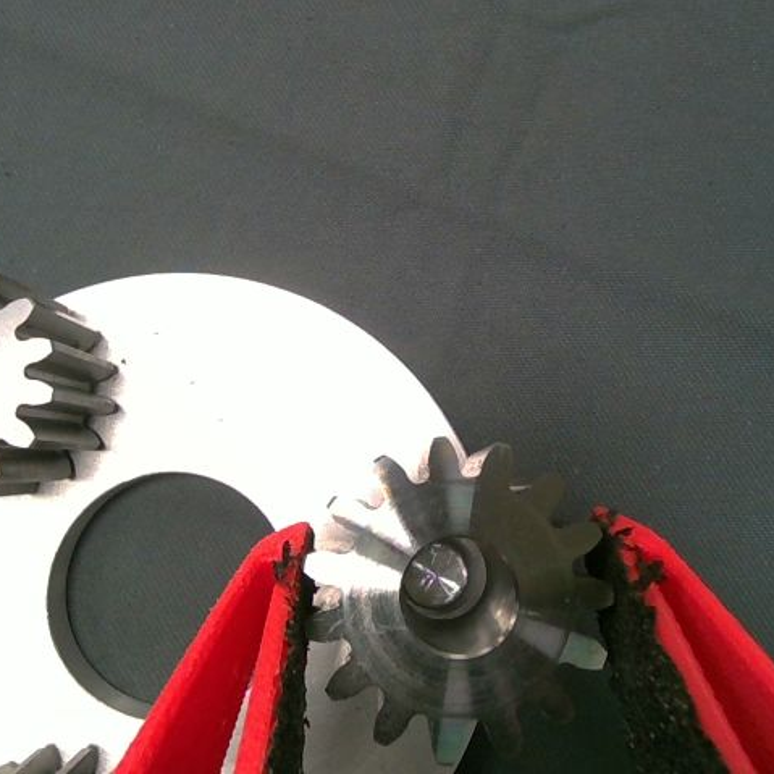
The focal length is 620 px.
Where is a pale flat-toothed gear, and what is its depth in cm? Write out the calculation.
Pixel: (453, 595)
Edges: (311, 619), (599, 580)
Size in pixels = √((599 − 311)² + (619 − 580)²) = 291 px
Actual size ≈ 3.9 cm
Distance = focal length × actual size ÷ size in pixels = 620 × 3.9 ÷ 291 = 8.3 cm
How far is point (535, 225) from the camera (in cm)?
15.2
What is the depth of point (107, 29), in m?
0.156
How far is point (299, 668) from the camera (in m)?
0.077
